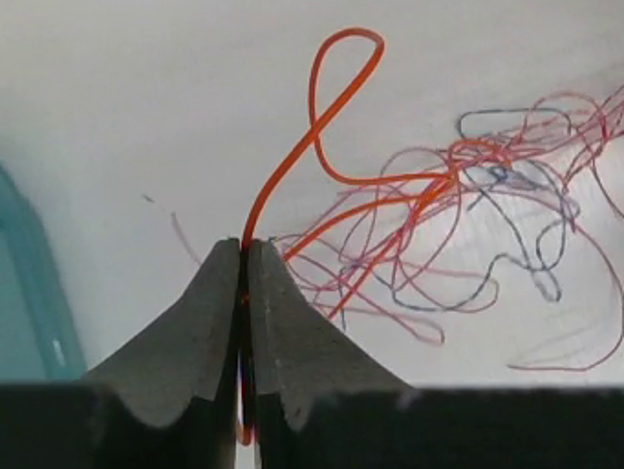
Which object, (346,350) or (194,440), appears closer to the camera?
(194,440)

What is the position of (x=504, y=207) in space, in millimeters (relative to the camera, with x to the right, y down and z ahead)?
(111, -16, 444)

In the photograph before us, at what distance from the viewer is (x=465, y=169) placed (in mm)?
445

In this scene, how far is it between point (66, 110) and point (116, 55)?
0.163ft

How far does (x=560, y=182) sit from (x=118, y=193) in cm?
27.5

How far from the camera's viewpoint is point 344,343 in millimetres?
93

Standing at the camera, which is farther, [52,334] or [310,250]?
[310,250]

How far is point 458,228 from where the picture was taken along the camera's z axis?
0.447 meters

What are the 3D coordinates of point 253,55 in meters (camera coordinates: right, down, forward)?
(-0.040, -0.112, 0.452)

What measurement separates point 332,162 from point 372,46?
0.248 ft

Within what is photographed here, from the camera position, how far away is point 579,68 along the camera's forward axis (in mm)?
435

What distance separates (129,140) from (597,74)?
11.47 inches

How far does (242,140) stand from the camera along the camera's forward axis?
0.455 m

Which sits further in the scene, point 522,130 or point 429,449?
point 522,130

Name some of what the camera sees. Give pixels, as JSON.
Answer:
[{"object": "orange strand", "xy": [308, 138]}]

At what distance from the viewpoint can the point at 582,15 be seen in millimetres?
433

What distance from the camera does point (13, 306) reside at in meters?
0.476

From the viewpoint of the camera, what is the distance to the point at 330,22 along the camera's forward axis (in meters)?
0.446
